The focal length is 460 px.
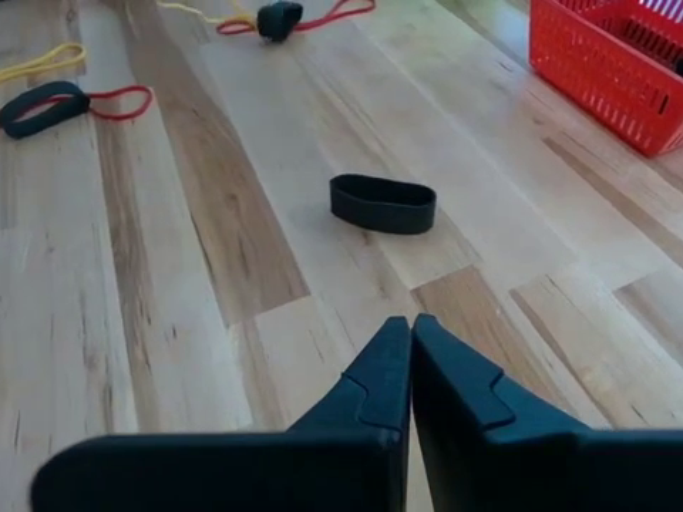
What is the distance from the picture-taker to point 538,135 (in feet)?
0.971

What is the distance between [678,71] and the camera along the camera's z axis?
0.304 metres

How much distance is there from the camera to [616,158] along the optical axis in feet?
0.915

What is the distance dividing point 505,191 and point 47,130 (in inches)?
12.12

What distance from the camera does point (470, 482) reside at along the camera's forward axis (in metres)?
0.060

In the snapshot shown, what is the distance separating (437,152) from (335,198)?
0.082 meters

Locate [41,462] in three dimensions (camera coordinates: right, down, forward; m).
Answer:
(-0.117, 0.081, 0.187)

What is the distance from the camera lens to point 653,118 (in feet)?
0.848

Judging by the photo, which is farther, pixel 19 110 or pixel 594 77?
pixel 19 110

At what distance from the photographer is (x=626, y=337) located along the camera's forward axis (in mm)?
203

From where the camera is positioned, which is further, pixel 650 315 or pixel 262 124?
pixel 262 124

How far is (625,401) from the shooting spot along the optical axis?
0.609 feet

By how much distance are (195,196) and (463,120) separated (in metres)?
0.182

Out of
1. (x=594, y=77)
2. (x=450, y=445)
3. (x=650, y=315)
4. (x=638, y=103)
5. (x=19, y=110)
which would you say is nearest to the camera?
(x=450, y=445)

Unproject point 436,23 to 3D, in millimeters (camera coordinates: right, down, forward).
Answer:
(83, -204, 399)

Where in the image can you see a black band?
[383,204]

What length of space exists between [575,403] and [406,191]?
0.130 metres

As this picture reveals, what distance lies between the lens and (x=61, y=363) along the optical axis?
0.214 m
